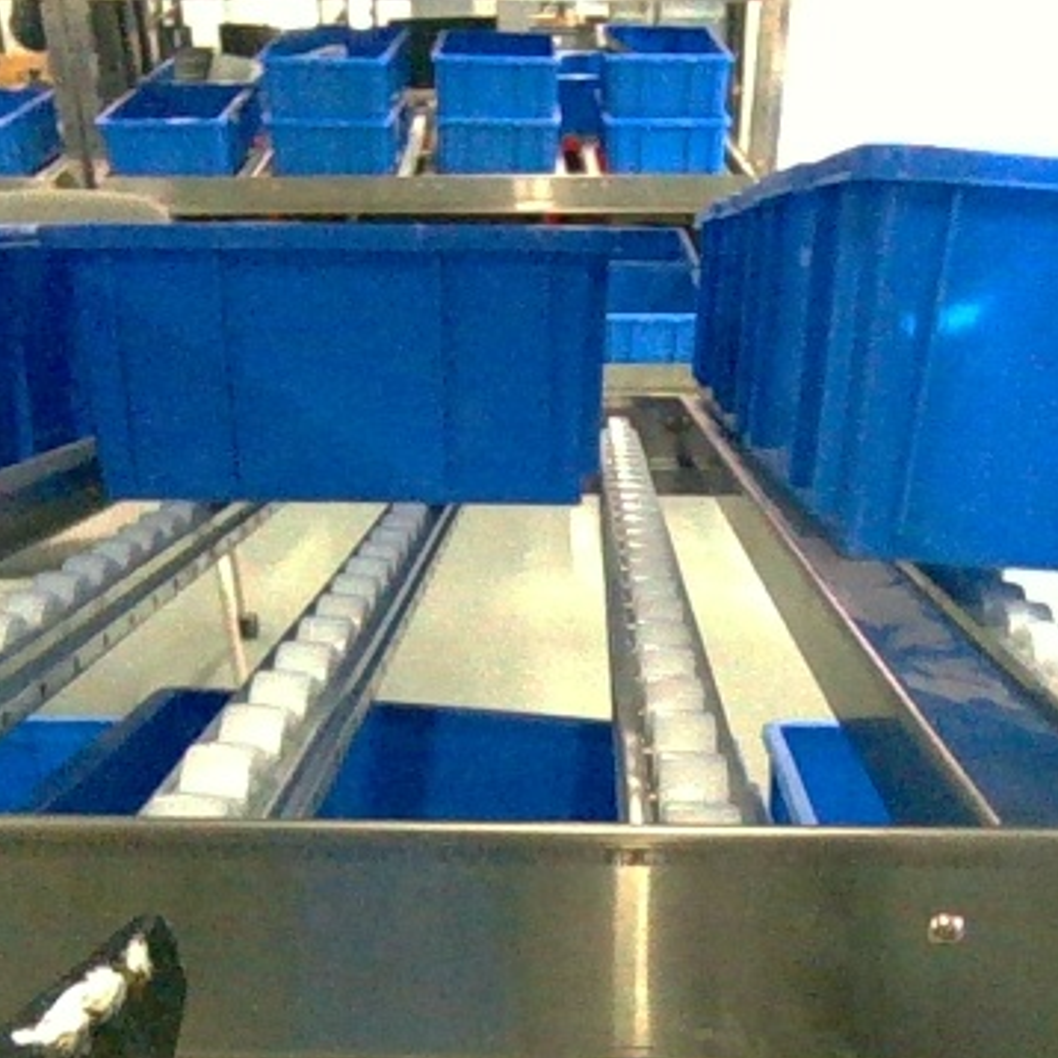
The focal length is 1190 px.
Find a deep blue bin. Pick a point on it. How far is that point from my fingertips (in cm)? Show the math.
Where the fingertips would meet: pixel (683, 947), depth ~ 10.0 cm
Deep blue bin: pixel (418, 362), depth ~ 71.7 cm
Ahead = object depth - fingertip depth = 71.7 - 10.0 = 61.7 cm
Right of the fingertips ~ -10.7 cm
Down from the fingertips ~ -21.4 cm
Distance = sqrt(ahead**2 + right**2 + down**2) = sqrt(61.7**2 + (-10.7)**2 + (-21.4)**2) = 66.2 cm
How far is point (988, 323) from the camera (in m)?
0.490
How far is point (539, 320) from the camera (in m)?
0.712
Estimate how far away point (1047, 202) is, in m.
0.470
